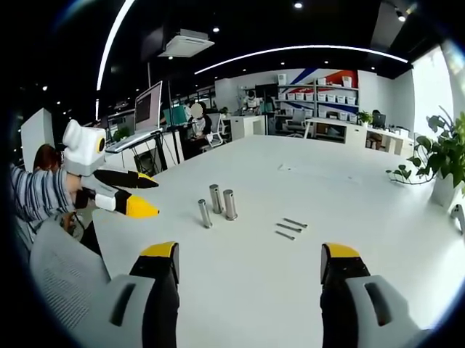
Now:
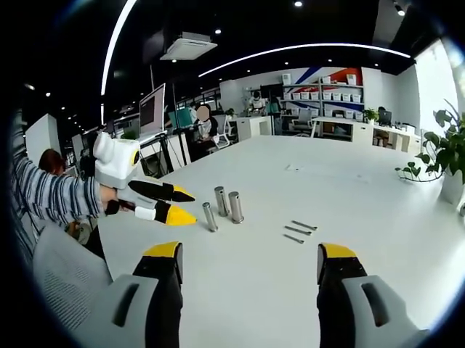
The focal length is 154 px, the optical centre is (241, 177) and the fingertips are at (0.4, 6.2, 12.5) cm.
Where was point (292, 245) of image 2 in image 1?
[284, 242]
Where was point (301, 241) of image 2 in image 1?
[292, 238]
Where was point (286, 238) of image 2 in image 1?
[278, 234]
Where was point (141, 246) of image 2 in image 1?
[137, 245]
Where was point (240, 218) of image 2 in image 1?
[233, 215]
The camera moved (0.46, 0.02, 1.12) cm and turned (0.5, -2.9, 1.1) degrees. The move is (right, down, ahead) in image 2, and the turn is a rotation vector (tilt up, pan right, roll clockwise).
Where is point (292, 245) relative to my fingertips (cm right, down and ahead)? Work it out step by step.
Same point in image 1: (284, 242)
Lens distortion: too large to triangulate
Estimated depth ≈ 23.3 cm
Right of the camera ≈ 8.6 cm
Down from the camera ≈ 11.7 cm
Offset = (right, down, depth) - fingertips = (8.6, 11.7, 23.3) - (0.4, 6.2, 12.5) = (8.2, 5.5, 10.8) cm
Between the fingers? no
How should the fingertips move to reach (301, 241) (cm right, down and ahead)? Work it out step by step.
Same point in image 1: (292, 238)
Lens distortion: too large to triangulate
Estimated depth ≈ 23.7 cm
Right of the camera ≈ 10.3 cm
Down from the camera ≈ 11.2 cm
Offset = (right, down, depth) - fingertips = (10.3, 11.2, 23.7) - (0.4, 6.2, 12.5) = (9.9, 5.0, 11.2) cm
Between the fingers? no
